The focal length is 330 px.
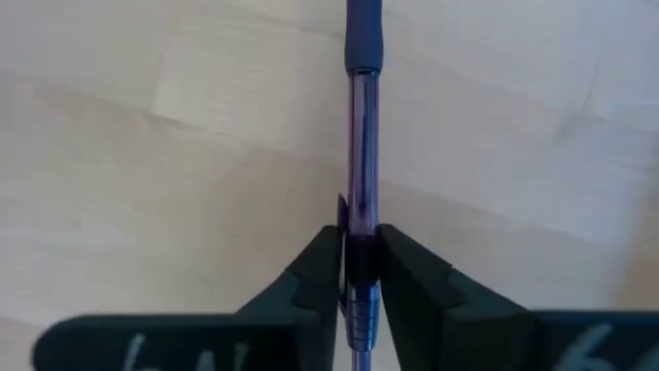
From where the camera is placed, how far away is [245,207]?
0.131m

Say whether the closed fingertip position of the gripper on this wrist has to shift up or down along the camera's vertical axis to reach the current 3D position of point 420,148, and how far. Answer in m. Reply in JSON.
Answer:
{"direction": "up", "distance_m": 0.033}

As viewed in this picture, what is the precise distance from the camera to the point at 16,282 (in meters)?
0.132

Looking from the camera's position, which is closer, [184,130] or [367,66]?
[367,66]

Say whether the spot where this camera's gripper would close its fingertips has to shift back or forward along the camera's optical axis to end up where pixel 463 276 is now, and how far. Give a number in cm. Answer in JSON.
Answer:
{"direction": "back", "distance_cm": 3.8}

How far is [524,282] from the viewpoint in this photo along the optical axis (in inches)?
5.27

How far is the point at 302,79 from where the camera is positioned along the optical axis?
0.129 meters

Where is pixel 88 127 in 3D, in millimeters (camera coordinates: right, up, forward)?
(-94, 22, 129)

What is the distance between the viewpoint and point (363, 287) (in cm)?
9.9

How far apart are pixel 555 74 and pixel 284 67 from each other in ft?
0.350

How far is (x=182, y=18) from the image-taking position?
0.127m

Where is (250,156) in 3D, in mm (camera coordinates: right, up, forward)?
(-30, 11, 130)

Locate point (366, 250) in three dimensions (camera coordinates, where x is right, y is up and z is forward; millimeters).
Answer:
(11, -20, 98)

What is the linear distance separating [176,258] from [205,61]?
0.256 ft

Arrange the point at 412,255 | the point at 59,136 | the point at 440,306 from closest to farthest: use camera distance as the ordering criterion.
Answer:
the point at 440,306 → the point at 412,255 → the point at 59,136

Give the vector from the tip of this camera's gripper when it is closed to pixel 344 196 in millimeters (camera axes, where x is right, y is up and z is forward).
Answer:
(-4, 14, 22)

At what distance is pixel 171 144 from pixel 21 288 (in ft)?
0.275

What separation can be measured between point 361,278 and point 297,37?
0.092 meters

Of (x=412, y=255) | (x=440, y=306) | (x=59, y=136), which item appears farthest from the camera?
(x=59, y=136)

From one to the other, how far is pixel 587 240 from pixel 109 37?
0.675 feet

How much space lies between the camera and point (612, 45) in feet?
0.424

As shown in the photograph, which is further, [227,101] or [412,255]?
[227,101]

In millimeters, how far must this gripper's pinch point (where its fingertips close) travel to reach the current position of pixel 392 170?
36

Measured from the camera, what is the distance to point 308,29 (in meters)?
0.128

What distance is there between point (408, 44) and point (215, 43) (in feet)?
0.244

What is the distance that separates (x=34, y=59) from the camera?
127 millimetres

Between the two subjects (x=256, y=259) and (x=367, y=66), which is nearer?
(x=367, y=66)
